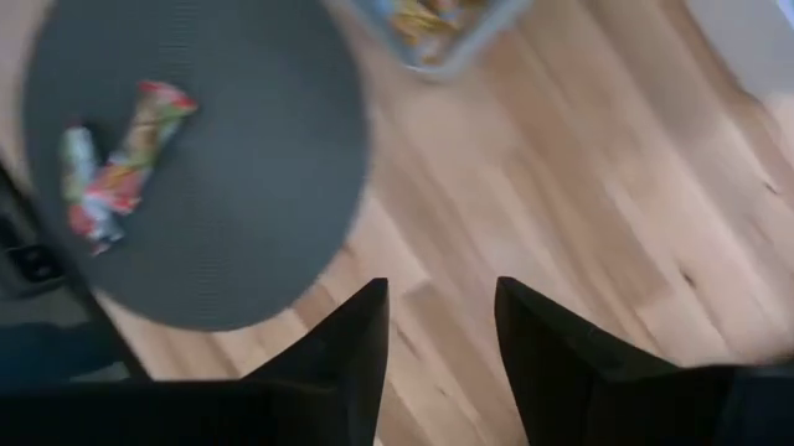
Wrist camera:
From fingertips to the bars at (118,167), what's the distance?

roughly 38.4 centimetres

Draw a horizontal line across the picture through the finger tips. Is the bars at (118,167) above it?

yes

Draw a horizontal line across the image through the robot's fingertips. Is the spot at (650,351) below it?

yes

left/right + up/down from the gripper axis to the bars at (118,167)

left by 27.2 centimetres, down by 2.4 centimetres

